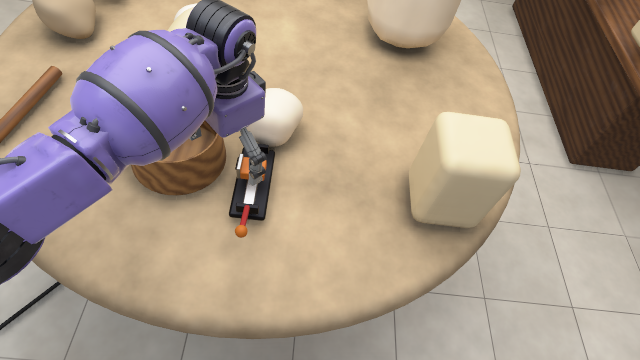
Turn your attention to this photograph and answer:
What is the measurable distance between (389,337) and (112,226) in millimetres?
1147

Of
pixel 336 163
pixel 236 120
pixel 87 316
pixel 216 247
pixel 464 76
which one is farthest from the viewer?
pixel 87 316

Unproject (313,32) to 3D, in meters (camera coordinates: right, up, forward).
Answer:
(-0.023, 0.526, 1.511)

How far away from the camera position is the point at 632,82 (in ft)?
6.297

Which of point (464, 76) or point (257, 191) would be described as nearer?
point (257, 191)

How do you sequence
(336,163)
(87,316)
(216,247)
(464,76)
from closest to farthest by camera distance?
1. (216,247)
2. (336,163)
3. (464,76)
4. (87,316)

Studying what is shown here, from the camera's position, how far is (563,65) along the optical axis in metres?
2.505

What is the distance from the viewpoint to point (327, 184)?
3.715 ft

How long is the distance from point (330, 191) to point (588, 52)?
198.5cm

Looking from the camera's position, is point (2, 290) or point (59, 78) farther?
point (2, 290)

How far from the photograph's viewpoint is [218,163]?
41.92 inches

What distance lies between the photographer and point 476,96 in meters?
1.418

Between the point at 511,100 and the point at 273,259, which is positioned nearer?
the point at 273,259

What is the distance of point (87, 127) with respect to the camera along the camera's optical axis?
41.2cm

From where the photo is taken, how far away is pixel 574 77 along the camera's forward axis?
94.08 inches

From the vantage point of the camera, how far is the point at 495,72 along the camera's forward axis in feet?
4.945

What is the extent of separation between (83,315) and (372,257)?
47.14 inches

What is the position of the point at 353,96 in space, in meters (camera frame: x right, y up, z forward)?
(0.106, 0.265, 1.344)

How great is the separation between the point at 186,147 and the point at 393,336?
1104 mm

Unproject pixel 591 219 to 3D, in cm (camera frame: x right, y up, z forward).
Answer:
(137.6, -20.0, 214.8)

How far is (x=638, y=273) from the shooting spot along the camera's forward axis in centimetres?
199.5

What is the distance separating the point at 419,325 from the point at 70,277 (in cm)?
129.6

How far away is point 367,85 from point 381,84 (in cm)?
4.9
